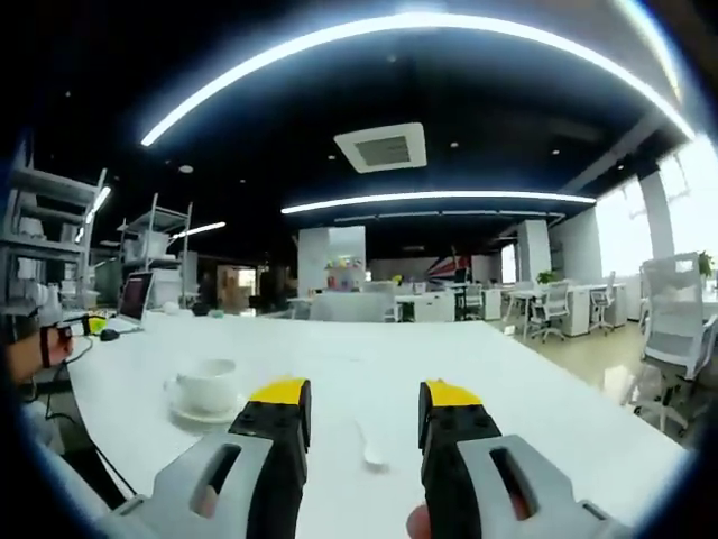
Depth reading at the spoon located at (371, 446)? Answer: 0.22 metres
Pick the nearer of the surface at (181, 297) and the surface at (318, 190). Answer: The surface at (181, 297)
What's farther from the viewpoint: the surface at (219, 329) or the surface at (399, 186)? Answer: The surface at (399, 186)
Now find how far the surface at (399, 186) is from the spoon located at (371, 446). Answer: 4.04 metres
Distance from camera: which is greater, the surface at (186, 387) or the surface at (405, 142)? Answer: The surface at (405, 142)
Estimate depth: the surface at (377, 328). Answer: 0.99 metres
